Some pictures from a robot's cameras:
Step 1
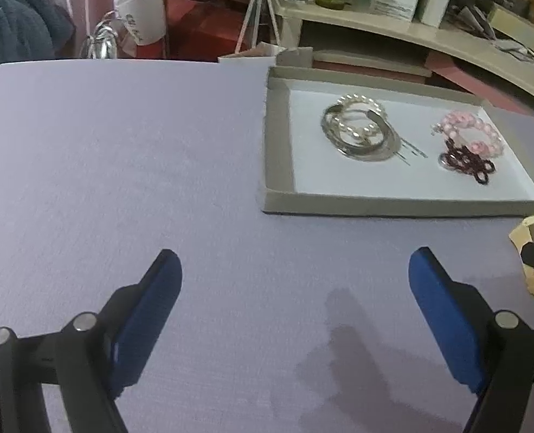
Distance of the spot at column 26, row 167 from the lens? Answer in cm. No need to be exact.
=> About 26 cm
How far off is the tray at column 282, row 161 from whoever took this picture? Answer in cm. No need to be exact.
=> About 29 cm
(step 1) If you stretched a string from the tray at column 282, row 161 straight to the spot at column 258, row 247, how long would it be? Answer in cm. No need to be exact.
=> About 9 cm
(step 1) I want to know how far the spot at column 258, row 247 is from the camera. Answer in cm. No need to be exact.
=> About 23 cm
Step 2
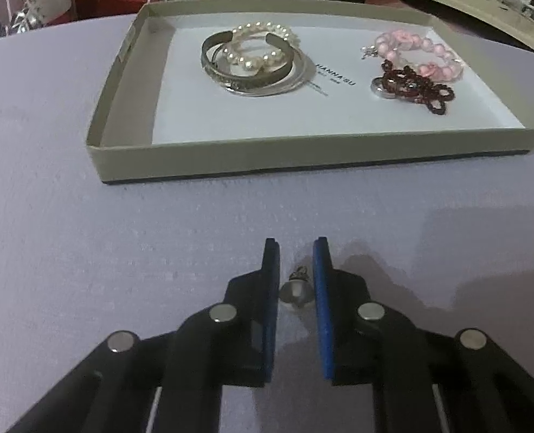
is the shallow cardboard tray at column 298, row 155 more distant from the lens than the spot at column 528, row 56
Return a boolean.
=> False
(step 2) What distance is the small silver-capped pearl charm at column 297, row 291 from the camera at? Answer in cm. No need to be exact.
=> About 13 cm
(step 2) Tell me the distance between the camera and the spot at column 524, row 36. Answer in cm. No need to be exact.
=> About 44 cm
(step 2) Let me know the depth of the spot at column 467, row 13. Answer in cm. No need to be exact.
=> About 52 cm
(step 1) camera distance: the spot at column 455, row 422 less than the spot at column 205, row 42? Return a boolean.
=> True
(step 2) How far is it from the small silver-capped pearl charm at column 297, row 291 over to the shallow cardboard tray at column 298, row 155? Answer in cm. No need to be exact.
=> About 7 cm
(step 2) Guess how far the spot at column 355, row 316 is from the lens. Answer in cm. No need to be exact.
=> About 8 cm
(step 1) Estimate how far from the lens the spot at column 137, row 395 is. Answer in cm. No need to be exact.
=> About 16 cm
